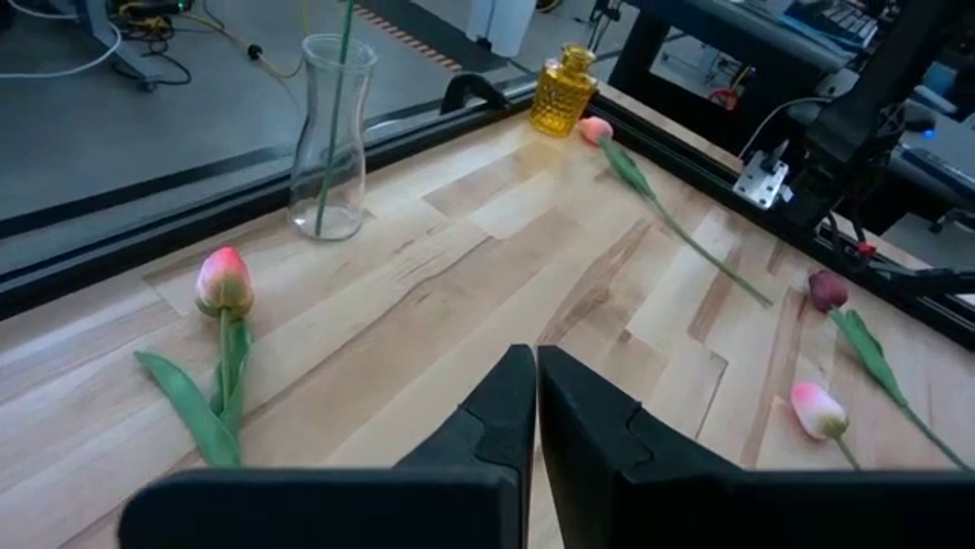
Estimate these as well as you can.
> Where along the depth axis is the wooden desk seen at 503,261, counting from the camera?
About 43.3 cm from the camera.
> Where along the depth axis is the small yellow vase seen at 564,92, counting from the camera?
About 60.3 cm from the camera.
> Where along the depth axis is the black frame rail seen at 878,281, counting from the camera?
About 58.1 cm from the camera.
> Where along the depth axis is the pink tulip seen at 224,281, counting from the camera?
About 29.8 cm from the camera.
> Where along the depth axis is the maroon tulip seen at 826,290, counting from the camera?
About 52.0 cm from the camera.
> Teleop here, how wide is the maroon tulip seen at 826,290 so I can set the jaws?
Somewhere near 4.1 cm.
